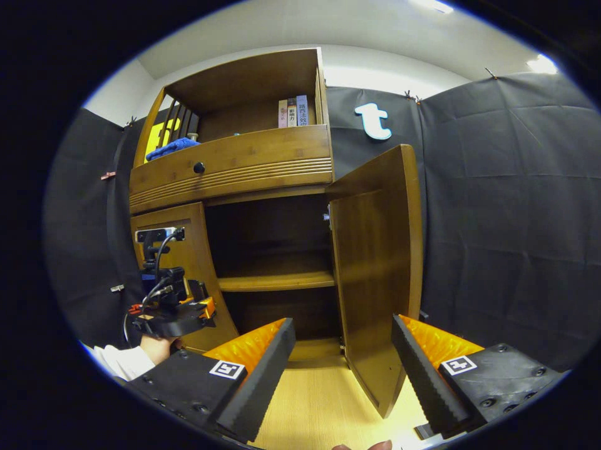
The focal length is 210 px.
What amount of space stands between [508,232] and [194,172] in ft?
3.81

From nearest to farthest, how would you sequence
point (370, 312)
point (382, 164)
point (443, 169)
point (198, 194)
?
point (382, 164), point (370, 312), point (198, 194), point (443, 169)

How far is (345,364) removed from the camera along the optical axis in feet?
1.66

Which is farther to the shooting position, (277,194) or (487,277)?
(487,277)

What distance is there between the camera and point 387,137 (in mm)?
979

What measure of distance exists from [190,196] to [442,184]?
118.5 centimetres

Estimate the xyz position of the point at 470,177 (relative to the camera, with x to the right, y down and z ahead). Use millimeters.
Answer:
(839, -288, 715)

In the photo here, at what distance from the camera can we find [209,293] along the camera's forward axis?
0.44 meters

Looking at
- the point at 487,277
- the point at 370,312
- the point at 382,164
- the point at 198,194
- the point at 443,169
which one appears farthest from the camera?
the point at 443,169

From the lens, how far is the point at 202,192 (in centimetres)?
41.2

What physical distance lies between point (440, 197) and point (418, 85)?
1064mm

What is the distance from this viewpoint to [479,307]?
2.070 feet

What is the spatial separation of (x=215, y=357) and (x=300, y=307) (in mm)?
821

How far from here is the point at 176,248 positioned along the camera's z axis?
0.43 metres

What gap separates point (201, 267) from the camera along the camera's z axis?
432mm

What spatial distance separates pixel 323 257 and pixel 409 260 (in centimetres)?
55.4

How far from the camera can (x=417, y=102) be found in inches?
39.34

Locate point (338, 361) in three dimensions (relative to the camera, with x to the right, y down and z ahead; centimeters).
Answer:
(10.2, 52.8, 52.6)

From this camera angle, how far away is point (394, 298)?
0.15 metres

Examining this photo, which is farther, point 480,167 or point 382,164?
point 480,167

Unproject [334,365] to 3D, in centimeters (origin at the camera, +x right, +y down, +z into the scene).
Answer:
(8.6, 53.5, 51.2)

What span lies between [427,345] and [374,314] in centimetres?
14.6
